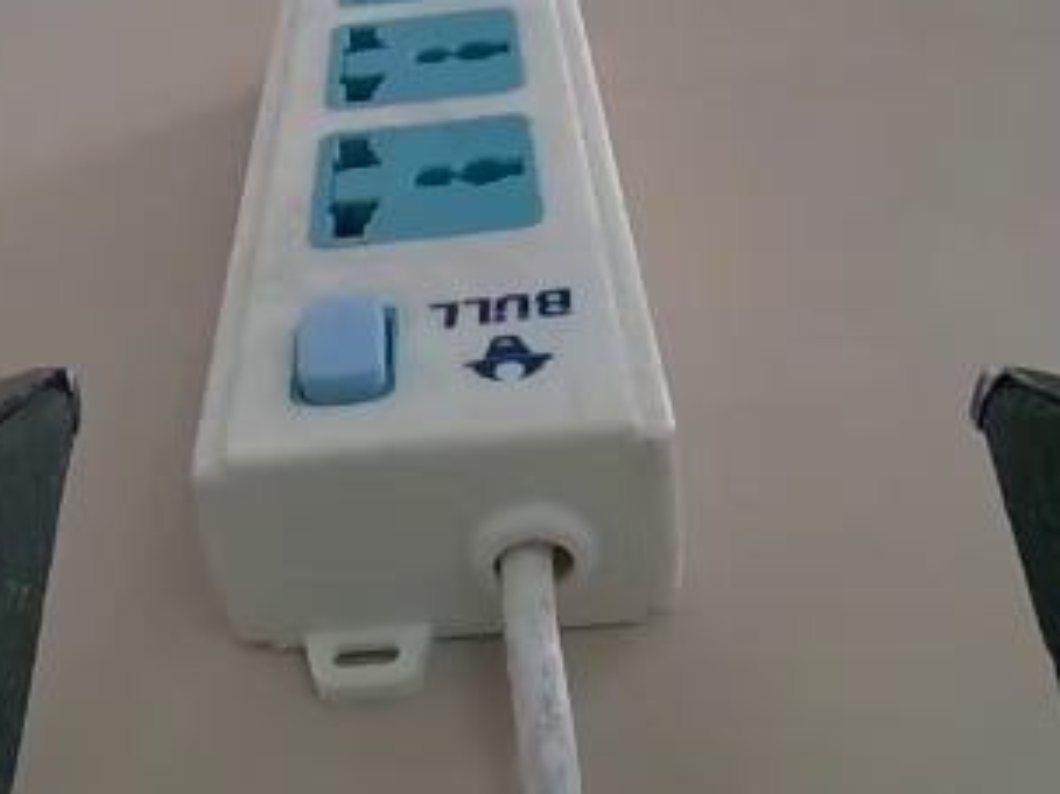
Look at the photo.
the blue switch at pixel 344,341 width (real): 12 millimetres
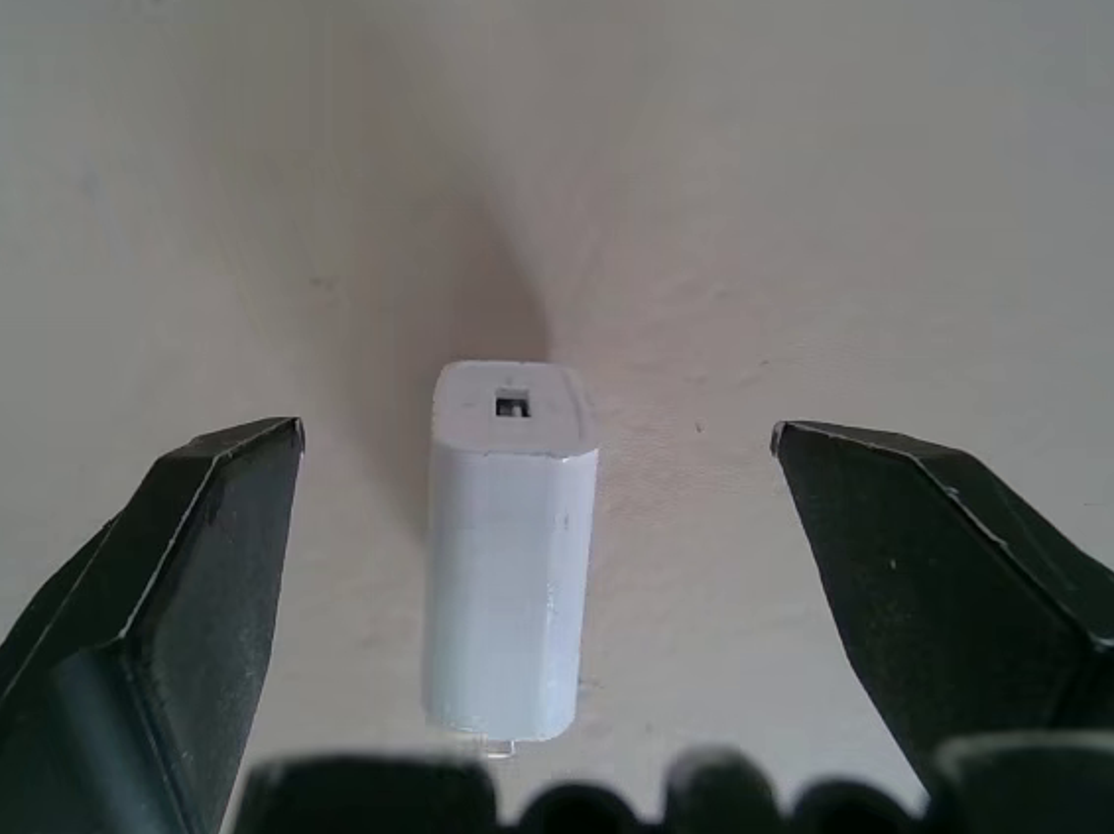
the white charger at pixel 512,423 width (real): 23 millimetres
